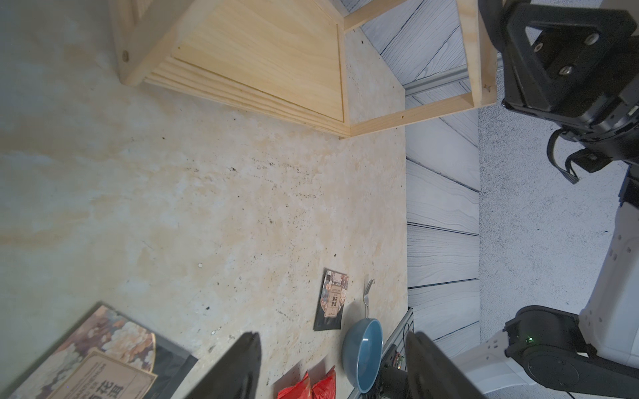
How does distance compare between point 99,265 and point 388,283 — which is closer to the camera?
point 99,265

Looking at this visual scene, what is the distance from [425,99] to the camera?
72.2cm

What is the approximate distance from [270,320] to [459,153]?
70.1 centimetres

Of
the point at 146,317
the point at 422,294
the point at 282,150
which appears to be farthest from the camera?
the point at 422,294

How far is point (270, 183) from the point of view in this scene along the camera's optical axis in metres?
0.27

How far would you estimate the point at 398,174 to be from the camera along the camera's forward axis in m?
0.67

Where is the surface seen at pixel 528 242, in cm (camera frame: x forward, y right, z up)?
(62.4, 56.1, -8.0)

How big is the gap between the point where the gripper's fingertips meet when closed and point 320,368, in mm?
320

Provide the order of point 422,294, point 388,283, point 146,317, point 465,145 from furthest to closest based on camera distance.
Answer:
1. point 422,294
2. point 465,145
3. point 388,283
4. point 146,317

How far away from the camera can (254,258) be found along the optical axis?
0.832 feet

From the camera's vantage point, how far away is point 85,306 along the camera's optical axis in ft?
0.48

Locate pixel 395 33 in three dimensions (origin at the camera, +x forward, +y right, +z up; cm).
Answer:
(53.1, 16.3, 39.7)

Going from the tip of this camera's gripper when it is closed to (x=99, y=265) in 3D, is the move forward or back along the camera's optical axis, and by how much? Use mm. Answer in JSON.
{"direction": "forward", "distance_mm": 56}

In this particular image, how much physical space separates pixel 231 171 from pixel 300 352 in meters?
0.25

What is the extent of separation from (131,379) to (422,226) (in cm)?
75.6

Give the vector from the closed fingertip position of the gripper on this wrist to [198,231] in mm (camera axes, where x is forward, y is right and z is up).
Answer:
(109, -117, 33)

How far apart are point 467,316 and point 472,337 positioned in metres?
0.07

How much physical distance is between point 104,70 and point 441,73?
78.7 centimetres

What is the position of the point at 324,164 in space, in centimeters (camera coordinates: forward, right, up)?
(36.5, -0.4, 7.2)

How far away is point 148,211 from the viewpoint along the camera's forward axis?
0.17 m

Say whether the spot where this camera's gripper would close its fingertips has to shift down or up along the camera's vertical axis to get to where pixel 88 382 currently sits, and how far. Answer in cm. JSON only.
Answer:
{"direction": "down", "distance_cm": 5.5}

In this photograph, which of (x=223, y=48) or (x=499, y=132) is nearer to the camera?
(x=223, y=48)

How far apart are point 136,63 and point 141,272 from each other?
0.14m

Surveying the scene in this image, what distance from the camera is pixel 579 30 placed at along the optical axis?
6.32 inches

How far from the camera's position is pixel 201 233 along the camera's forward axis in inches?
8.10

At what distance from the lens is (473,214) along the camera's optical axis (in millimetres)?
685

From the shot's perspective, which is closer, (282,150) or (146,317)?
(146,317)
